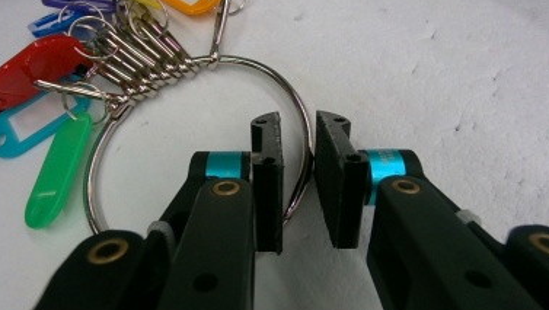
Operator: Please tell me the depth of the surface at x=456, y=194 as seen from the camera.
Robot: 10.1 cm.
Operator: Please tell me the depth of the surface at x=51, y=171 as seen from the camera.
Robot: 11.7 cm.
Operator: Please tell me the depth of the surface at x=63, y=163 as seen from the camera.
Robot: 11.8 cm.
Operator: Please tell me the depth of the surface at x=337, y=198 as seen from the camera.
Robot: 8.1 cm.
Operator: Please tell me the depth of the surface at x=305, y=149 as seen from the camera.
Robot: 11.4 cm.
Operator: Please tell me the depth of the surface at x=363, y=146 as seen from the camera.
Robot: 11.2 cm.
